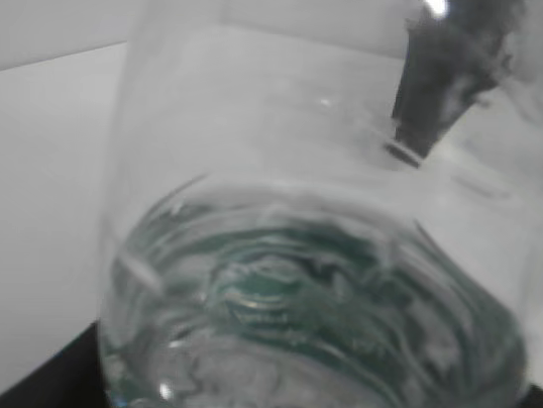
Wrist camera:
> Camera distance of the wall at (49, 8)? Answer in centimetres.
Roughly 43.4 cm.
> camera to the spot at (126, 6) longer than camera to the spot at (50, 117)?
yes
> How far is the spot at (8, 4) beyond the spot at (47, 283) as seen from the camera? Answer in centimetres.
By about 20.2 cm.
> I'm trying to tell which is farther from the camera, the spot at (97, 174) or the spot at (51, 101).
The spot at (51, 101) sits farther back.
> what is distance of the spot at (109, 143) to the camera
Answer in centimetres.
31.2 cm from the camera.
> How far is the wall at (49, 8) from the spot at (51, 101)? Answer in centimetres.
13.1 cm or so.
